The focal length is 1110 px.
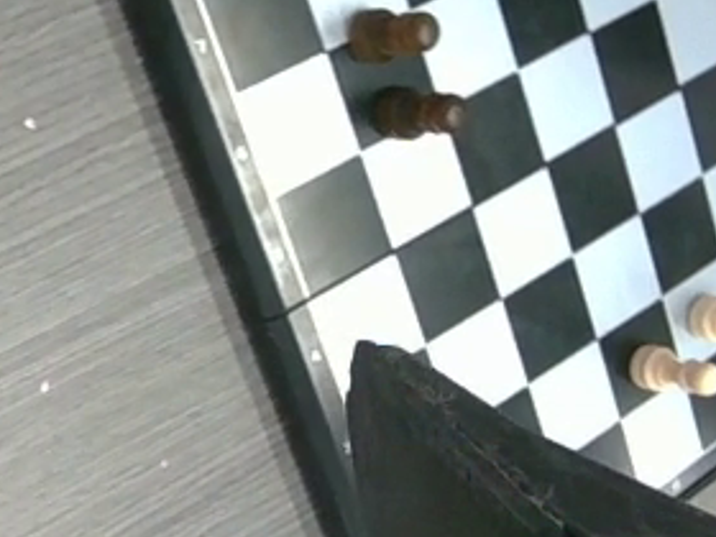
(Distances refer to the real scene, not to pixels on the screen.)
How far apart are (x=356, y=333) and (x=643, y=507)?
0.803ft

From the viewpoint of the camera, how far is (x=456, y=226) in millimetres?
355

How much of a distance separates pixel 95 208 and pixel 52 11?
0.182ft

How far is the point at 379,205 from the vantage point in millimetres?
337

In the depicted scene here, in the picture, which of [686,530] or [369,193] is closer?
[686,530]

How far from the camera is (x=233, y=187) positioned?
0.309 m

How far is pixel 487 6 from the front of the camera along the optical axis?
35.0 centimetres

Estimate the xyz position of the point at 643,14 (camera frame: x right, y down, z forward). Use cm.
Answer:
(9.1, -8.5, 38.8)

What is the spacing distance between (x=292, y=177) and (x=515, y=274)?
0.089 metres

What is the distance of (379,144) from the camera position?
1.097 ft

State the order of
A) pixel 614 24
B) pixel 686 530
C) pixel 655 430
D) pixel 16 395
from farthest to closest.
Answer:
pixel 655 430, pixel 614 24, pixel 16 395, pixel 686 530

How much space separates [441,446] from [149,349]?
0.216 m

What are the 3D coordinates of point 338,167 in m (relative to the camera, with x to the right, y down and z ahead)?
(-0.007, -0.030, 0.328)

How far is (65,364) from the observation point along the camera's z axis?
30.3 centimetres

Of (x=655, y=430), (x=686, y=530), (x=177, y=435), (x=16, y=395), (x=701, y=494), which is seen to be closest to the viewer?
(x=686, y=530)

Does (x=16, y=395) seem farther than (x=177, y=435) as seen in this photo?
No

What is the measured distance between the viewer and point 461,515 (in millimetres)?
106

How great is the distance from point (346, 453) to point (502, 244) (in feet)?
0.273

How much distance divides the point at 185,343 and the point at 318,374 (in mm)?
40

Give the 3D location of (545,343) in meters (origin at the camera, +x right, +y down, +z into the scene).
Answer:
(0.059, 0.024, 0.382)

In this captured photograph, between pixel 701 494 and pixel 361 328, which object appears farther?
pixel 701 494

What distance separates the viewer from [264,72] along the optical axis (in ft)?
1.016

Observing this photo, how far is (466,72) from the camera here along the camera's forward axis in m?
0.349
